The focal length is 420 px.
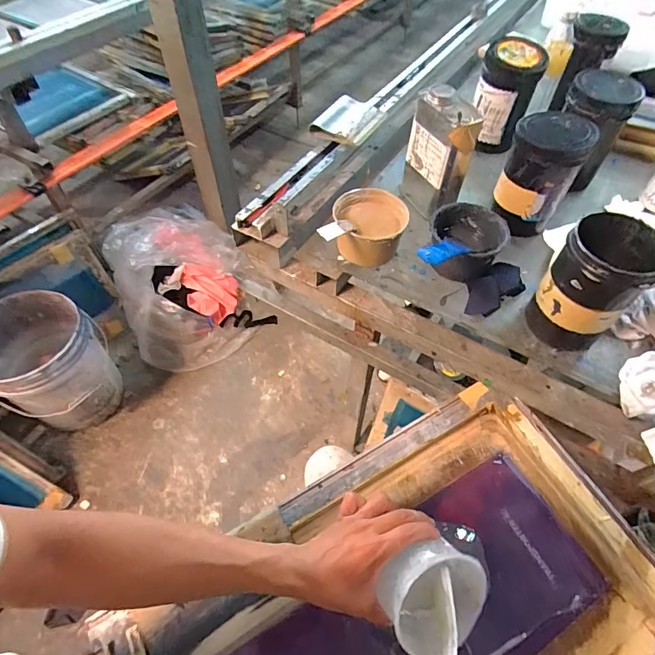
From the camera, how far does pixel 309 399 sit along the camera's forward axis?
1.518 metres

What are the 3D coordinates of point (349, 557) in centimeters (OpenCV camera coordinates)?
(2.3, 23.1, 41.7)

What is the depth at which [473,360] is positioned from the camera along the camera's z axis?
64.0 cm

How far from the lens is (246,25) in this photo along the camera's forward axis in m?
1.875

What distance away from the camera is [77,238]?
1309 mm

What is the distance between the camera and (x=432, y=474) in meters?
0.613

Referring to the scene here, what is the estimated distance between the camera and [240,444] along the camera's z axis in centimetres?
138.8

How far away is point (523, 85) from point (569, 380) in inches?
21.93

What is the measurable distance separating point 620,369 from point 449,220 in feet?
1.095

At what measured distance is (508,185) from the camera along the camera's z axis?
68.8 cm

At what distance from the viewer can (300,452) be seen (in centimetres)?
135.7

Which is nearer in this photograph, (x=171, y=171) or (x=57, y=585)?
(x=57, y=585)

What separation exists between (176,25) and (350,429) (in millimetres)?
1243

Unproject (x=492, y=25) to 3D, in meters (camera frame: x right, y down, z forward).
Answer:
(0.517, -0.941, 1.325)

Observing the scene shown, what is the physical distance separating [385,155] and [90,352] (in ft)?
3.054

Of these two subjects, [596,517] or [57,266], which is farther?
[57,266]

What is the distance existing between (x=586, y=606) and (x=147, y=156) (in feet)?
7.040

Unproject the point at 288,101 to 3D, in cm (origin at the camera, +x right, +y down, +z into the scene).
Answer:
(-20.7, -123.4, 235.8)

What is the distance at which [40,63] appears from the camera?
1011 millimetres

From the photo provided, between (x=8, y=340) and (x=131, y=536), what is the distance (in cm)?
109.8

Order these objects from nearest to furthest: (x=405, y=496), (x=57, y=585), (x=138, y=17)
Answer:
(x=57, y=585)
(x=405, y=496)
(x=138, y=17)

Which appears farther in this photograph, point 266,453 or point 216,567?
point 266,453

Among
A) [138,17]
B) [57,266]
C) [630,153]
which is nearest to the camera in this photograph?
[630,153]
